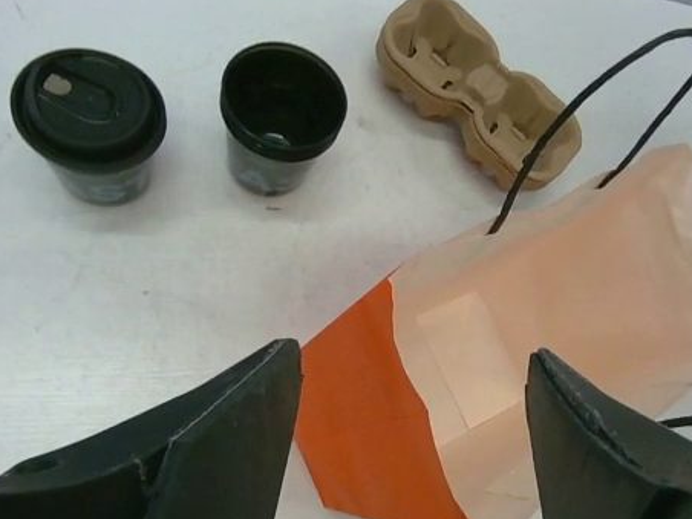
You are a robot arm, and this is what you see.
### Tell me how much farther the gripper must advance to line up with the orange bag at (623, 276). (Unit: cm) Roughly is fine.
It's 17 centimetres.

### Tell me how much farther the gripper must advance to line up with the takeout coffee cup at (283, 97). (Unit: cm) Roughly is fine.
It's 34 centimetres.

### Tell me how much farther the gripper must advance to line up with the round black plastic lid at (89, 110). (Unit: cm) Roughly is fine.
It's 24 centimetres.

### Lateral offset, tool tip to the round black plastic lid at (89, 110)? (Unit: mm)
217 millimetres to the left, more or less.

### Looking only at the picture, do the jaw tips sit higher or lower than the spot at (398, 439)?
In the picture, the jaw tips appear higher than the spot at (398, 439).

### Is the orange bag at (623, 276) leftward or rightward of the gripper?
That's right.

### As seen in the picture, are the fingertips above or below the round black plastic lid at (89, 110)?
In the picture, the fingertips are below the round black plastic lid at (89, 110).

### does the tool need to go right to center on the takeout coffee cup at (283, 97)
no

